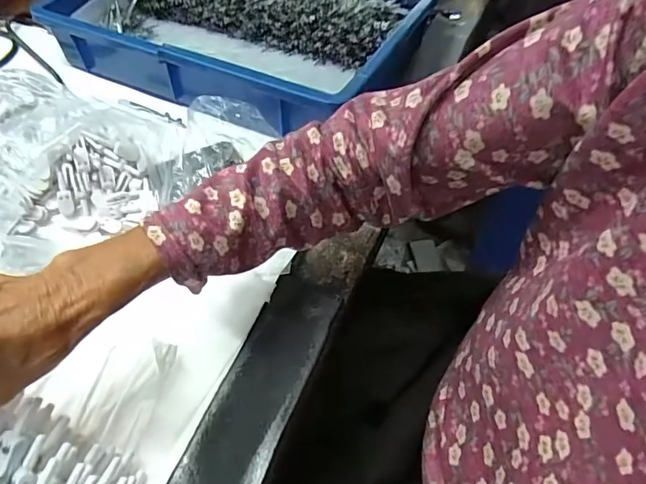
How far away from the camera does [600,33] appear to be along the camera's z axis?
0.240m

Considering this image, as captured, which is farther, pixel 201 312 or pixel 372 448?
pixel 372 448

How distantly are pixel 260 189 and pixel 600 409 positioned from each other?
21.7cm

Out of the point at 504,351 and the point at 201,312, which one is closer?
the point at 504,351

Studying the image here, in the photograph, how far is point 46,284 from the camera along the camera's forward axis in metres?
0.240

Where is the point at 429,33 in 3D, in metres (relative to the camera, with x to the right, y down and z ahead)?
(0.134, -0.272, 0.652)

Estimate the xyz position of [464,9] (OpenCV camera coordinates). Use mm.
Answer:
(194, -330, 715)

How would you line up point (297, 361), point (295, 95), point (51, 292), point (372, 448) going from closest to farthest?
point (51, 292) < point (297, 361) < point (372, 448) < point (295, 95)

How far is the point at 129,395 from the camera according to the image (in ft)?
1.032

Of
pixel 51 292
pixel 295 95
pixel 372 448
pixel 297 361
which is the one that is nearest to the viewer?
pixel 51 292

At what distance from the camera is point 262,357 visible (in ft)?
1.138

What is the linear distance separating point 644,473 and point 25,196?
491 mm

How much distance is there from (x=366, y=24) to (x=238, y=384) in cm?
44.0

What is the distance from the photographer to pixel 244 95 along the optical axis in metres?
0.495

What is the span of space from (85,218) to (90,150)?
74 millimetres

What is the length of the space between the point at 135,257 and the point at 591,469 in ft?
0.845

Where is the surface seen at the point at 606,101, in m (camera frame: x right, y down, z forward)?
(0.129, -0.065, 0.241)

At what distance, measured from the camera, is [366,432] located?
1.370 ft

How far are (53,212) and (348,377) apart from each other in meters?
0.332

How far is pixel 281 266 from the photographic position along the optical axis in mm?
380

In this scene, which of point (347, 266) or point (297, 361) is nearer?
point (297, 361)

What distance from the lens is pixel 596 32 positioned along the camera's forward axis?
9.49 inches

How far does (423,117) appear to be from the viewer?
28.1 cm
